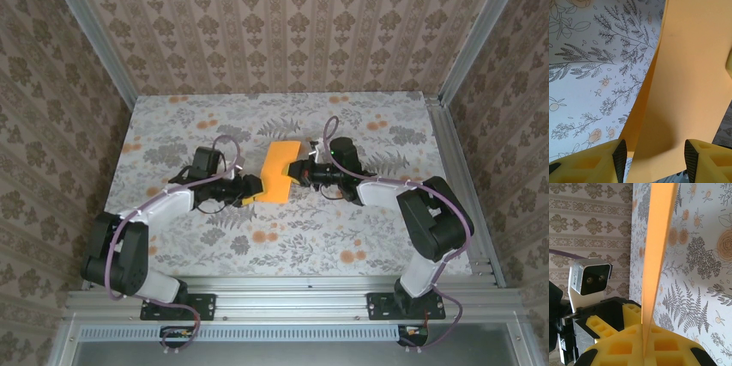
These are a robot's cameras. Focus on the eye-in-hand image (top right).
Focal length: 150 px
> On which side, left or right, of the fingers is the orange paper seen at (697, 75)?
right
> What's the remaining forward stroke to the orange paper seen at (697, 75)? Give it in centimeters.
1.9 centimeters
